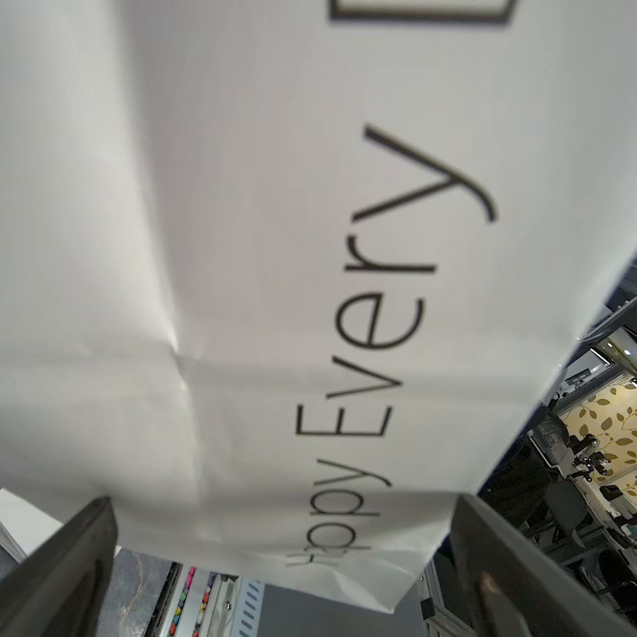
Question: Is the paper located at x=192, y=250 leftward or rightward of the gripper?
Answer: Left.

